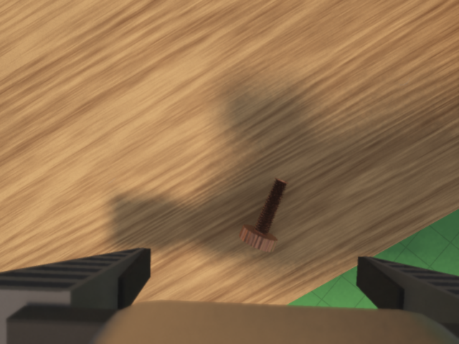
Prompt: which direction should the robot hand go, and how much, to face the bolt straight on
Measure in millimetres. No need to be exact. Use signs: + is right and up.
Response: +7, +14

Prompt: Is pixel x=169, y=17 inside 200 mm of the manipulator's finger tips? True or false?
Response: True

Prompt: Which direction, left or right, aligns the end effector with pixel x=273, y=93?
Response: right

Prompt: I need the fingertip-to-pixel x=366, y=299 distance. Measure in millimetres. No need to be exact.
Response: 82

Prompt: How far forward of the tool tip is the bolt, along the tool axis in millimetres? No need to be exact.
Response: 22

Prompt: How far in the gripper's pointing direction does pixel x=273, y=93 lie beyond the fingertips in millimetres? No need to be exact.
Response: 35

